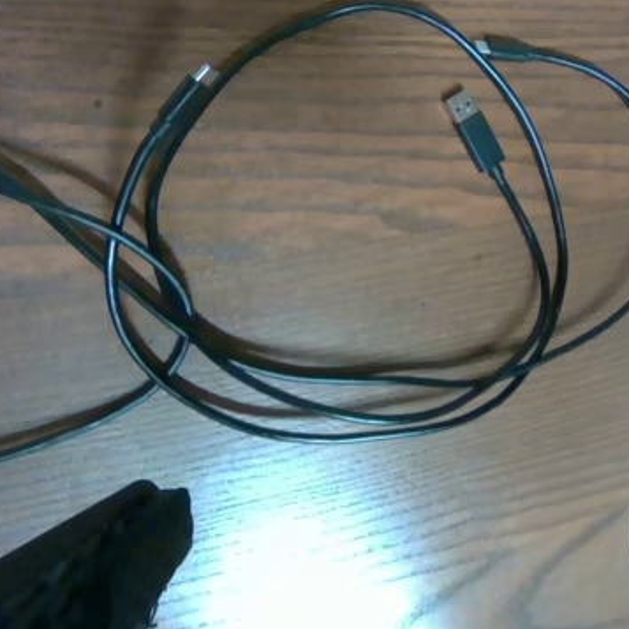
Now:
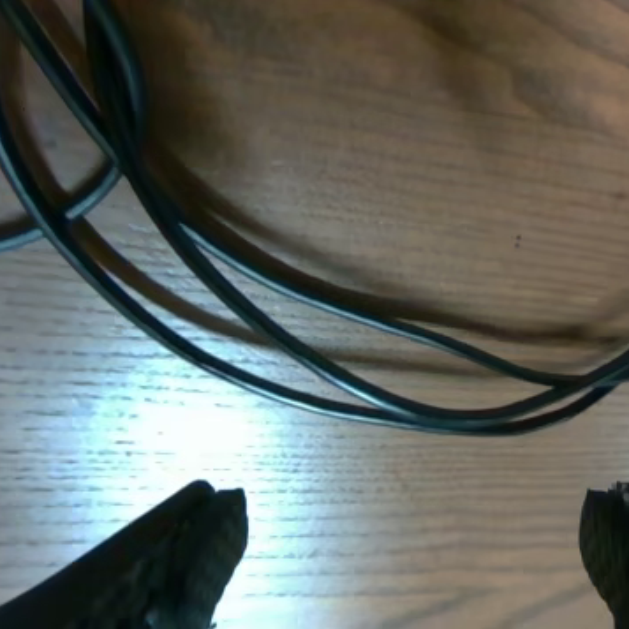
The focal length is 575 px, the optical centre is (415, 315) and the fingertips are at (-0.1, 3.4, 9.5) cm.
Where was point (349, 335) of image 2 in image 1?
[341, 395]
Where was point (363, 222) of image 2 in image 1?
[326, 326]
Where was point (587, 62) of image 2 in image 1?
[423, 193]
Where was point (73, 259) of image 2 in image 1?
[178, 396]
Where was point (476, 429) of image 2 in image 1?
[441, 423]
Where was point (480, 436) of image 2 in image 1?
[446, 429]
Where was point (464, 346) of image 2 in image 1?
[418, 379]
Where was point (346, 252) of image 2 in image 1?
[323, 346]
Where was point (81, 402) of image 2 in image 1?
[199, 480]
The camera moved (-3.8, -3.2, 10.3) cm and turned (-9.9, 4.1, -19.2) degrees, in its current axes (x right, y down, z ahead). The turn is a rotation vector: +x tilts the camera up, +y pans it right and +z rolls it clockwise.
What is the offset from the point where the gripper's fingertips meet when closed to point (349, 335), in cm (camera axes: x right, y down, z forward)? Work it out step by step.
Same point in image 1: (341, 395)
Lens distortion: small
Corrected for the turn = (341, 395) rotated by (9.9, -4.1, 19.2) degrees = (294, 261)
Disparity in y = 261 − 335 = -74 px
Pixels from centre = 261 − 315 = -54 px
Depth = (focal length × move down − pixels from centre × move ahead) ÷ disparity = (575 × (-3.2) − (-54) × 10.3) ÷ (-74) = (-1840 − (-556.2)) ÷ (-74) = -1283.8 ÷ (-74) = 17.3 cm
Right of the camera = (x − centre x) × depth ÷ focal length = (349 − 415) × 17.3 ÷ 575 = -2.0 cm
Down from the camera = (y − centre y) × depth ÷ focal length = (335 − 315) × 17.3 ÷ 575 = 0.6 cm
From the fingertips = (right, down, depth) − fingertips = (-2.0, 0.6, 17.3) − (-0.1, 3.4, 9.5) = (-1.9, -2.8, 7.8) cm
If I closed now, would that point be between the fingertips? no
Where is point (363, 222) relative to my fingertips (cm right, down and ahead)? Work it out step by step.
Same point in image 1: (326, 326)
Lens distortion: small
Corrected for the turn = (326, 326) rotated by (9.9, -4.1, 19.2) degrees = (300, 189)
Disparity in x = 300 − 363 = -63 px
Pixels from centre = 300 − 415 = -115 px
Depth = (focal length × move right − pixels from centre × move ahead) ÷ disparity = (575 × (-3.8) − (-115) × 10.3) ÷ (-63) = (-2185 − (-1184.5)) ÷ (-63) = -1000.5 ÷ (-63) = 15.9 cm
Right of the camera = (x − centre x) × depth ÷ focal length = (363 − 415) × 15.9 ÷ 575 = -1.4 cm
Down from the camera = (y − centre y) × depth ÷ focal length = (222 − 315) × 15.9 ÷ 575 = -2.6 cm
From the fingertips = (right, down, depth) − fingertips = (-1.4, -2.6, 15.9) − (-0.1, 3.4, 9.5) = (-1.3, -6.0, 6.4) cm
If I closed now, would that point be between the fingertips? no
